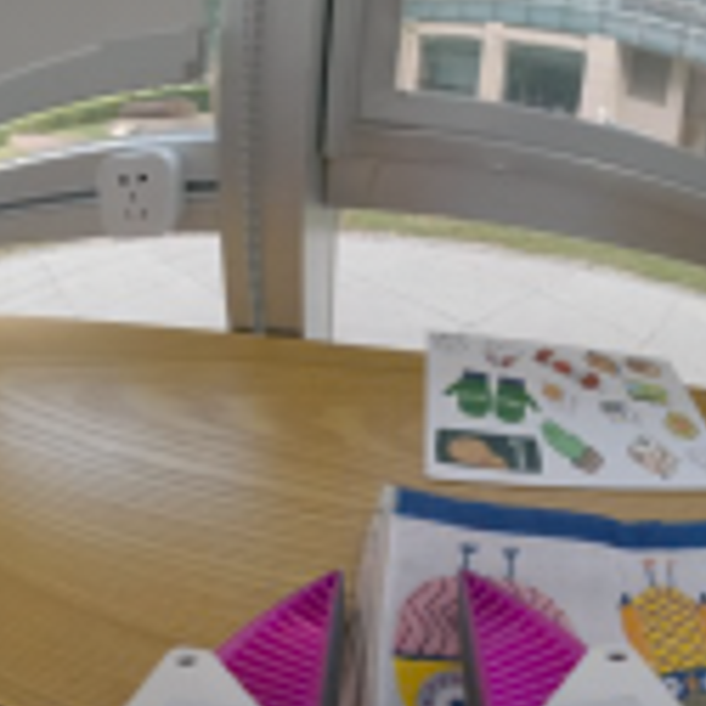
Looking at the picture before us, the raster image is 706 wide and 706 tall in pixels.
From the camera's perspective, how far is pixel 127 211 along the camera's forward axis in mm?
359

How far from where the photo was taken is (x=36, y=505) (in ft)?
0.735

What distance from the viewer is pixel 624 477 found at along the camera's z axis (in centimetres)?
25.2

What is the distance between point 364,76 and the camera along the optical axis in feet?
1.094

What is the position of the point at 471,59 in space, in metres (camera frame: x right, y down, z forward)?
(0.091, -0.241, 0.343)

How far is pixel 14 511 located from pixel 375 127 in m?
0.352

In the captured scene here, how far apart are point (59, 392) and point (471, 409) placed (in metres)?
0.287

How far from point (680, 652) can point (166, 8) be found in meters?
0.443

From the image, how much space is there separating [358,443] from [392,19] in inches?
11.99

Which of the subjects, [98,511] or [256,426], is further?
[256,426]

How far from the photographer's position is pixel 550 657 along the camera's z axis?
0.092m

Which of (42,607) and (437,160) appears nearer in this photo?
(42,607)

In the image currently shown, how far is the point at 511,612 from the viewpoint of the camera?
4.51 inches

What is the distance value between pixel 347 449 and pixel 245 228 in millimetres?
173

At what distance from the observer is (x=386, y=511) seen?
21.4 centimetres

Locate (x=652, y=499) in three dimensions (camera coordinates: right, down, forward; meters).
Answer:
(0.171, 0.083, 0.237)

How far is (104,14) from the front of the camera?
0.760 feet

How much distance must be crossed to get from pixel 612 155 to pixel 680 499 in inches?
10.52

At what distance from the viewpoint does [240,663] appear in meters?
0.093

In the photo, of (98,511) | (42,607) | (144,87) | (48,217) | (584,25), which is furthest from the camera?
(48,217)

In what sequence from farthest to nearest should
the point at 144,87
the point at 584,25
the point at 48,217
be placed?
the point at 48,217 → the point at 584,25 → the point at 144,87

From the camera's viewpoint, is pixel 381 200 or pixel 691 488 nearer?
pixel 691 488

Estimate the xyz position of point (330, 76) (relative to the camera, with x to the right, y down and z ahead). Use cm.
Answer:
(-2.0, -20.1, 31.8)
